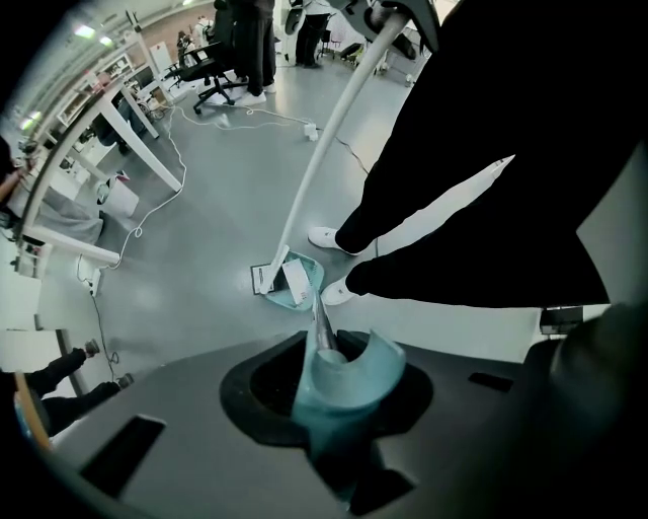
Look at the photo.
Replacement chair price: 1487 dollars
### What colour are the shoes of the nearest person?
The nearest person's shoes are white.

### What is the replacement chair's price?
1487 dollars

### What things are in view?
There are people, an office chair, white-framed tables, a bin, cables on the floor, a long white pole and a teal scoop-like tool.

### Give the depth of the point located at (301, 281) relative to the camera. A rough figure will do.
The camera is 28 inches from the point located at (301, 281).

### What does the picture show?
A wide-angle view of an indoor workspace with a grey floor, where a teal scoop-like tool is in front of the camera and a person in dark trousers stands nearby.

